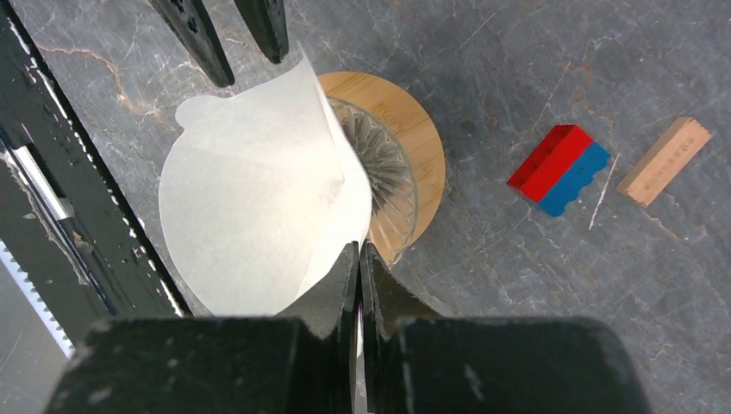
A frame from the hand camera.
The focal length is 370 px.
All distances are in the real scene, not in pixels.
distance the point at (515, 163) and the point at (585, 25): The 3D distance between the point at (515, 163) and the point at (585, 25) comes to 4.7 inches.
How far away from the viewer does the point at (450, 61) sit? From the viewpoint of this photo, the point at (450, 61) is 11.9 inches away.
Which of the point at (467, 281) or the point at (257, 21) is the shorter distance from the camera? Of the two, the point at (467, 281) and the point at (257, 21), the one nearest the camera is the point at (257, 21).
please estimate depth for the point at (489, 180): The distance from the camera to the point at (489, 180) is 12.7 inches.
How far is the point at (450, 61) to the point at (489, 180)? A straight line from the point at (450, 61) to the point at (489, 180) would be 4.1 inches long.
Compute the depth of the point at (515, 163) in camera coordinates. The depth of the point at (515, 163) is 12.5 inches.
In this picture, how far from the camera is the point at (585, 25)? The scene depth at the point at (585, 25) is 11.6 inches.
